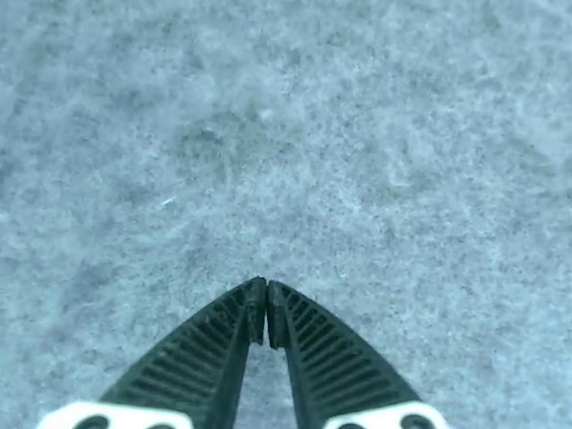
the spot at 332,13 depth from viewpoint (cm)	15
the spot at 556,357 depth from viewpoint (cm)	13
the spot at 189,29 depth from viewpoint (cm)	15
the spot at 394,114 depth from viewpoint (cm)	14
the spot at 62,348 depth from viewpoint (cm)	14
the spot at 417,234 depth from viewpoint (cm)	14
